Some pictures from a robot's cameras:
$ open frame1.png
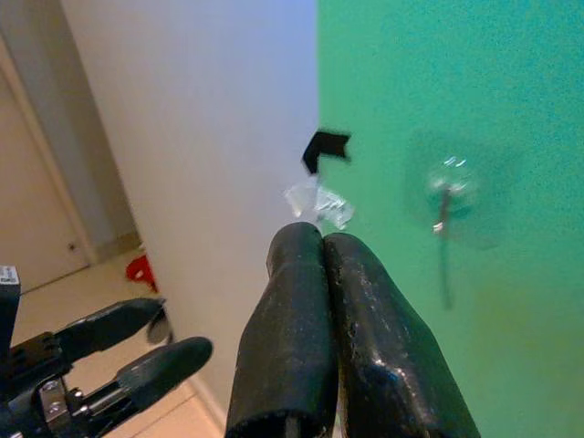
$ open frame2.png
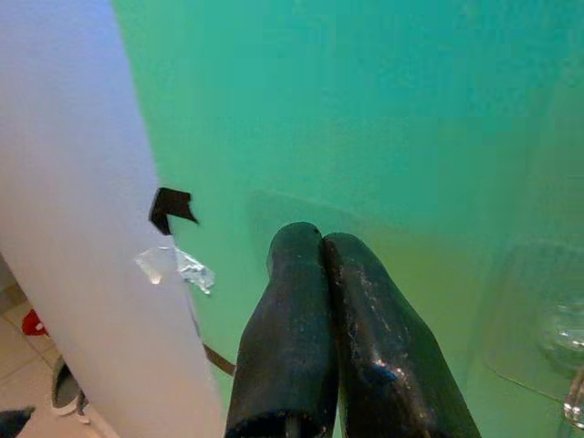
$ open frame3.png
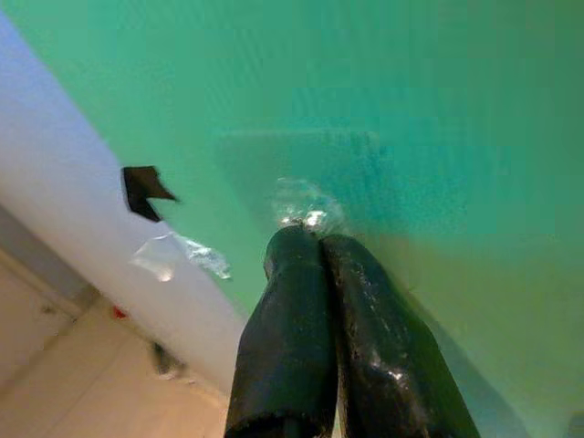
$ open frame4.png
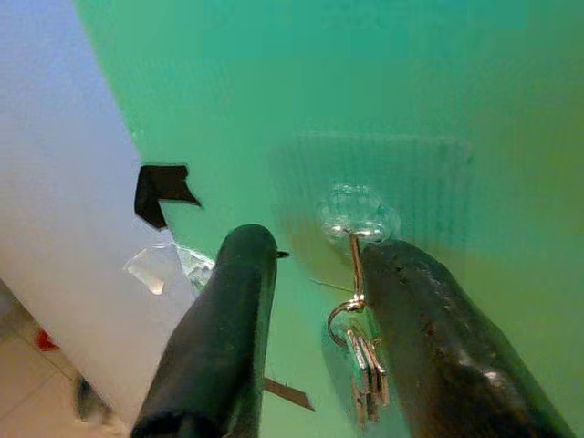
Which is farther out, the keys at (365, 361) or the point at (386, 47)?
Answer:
It's the keys at (365, 361).
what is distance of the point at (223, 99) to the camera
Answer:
That's 4.2 in.
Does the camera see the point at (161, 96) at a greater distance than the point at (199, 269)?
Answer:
no
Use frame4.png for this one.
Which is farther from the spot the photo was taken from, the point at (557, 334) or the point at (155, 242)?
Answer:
My answer is the point at (155, 242).
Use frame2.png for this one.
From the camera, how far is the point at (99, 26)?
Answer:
Around 7.3 in.
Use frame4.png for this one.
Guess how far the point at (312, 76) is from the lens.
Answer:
That's 3.4 in.
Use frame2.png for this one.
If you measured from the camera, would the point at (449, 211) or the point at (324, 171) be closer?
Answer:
The nearer one is the point at (449, 211).
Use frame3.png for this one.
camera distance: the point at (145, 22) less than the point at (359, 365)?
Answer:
no
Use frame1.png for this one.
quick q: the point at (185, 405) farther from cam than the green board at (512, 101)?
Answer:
yes
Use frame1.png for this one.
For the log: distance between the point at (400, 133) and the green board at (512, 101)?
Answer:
roughly 2.3 in
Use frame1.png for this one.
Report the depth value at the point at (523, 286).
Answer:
About 7.0 in from the camera.
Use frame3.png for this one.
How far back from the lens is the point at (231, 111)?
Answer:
Roughly 3.5 in.
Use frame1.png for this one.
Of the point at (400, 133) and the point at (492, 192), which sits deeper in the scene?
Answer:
It would be the point at (400, 133).
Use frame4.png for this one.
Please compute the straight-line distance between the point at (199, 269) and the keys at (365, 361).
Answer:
About 3.6 in apart.
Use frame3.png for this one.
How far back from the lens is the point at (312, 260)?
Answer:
I'd say 3.3 in.
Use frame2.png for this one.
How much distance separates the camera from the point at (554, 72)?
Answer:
I'd estimate 3.2 in.
